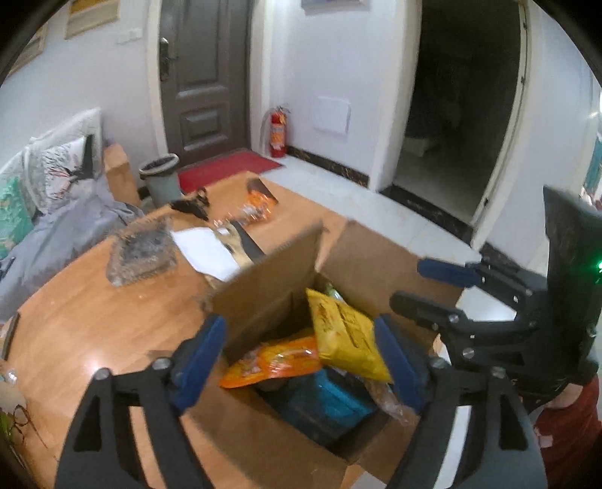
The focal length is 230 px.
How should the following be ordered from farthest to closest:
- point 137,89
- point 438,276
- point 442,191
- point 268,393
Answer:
point 442,191 > point 137,89 > point 268,393 > point 438,276

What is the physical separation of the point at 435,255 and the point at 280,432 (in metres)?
1.326

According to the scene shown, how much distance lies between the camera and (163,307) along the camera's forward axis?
13.39 inches

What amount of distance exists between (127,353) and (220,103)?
7.184ft

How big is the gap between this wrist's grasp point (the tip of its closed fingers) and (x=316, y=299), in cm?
7.3

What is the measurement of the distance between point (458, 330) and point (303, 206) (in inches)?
20.36

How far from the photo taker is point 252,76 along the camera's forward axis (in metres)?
1.688

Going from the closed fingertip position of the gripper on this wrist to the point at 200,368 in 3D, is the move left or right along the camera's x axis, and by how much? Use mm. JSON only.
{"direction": "left", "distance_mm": 40}

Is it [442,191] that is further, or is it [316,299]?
[442,191]

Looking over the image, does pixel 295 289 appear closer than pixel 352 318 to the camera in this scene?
No

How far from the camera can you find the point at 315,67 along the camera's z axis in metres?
1.413

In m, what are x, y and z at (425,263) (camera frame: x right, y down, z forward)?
(0.117, 0.008, 0.194)

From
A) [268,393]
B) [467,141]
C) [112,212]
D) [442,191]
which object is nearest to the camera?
[268,393]

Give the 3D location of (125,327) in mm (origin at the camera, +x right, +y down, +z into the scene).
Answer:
(-301, 124, 298)

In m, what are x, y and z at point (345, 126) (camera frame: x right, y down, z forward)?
(0.351, -0.999, 1.581)

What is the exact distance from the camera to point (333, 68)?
1.326m

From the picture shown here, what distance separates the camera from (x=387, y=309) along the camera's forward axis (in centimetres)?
22.7

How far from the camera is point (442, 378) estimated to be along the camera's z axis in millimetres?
62

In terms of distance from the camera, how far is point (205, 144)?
1.873 meters

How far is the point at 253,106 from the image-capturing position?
1.903 m

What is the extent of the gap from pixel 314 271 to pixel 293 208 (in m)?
0.350

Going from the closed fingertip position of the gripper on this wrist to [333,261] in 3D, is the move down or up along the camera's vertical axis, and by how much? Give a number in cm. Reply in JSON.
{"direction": "up", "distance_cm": 2.8}

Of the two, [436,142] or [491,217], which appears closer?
[491,217]

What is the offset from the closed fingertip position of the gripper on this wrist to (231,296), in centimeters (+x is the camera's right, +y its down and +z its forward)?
(-5.1, -0.3, 3.5)

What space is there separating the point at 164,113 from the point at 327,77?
1348 millimetres

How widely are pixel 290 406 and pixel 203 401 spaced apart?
4.59 inches

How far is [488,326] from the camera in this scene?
4.14 inches
